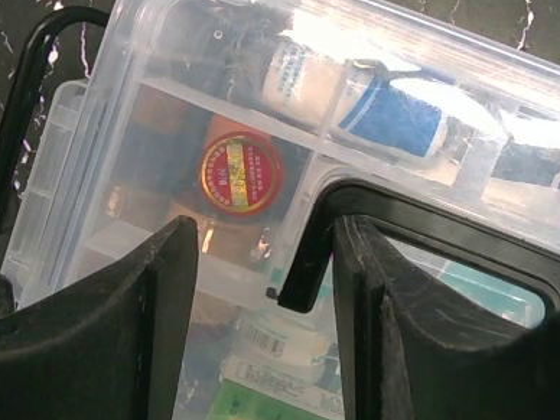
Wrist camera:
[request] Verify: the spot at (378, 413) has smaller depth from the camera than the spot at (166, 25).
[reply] Yes.
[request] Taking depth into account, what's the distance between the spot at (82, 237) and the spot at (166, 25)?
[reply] 6.2 centimetres.
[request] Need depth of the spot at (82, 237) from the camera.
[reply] 15.9 centimetres.
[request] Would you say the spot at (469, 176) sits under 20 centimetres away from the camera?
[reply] Yes.
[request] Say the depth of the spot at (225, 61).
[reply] 14.6 centimetres.
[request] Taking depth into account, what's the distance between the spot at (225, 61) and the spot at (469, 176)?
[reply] 7.0 centimetres.
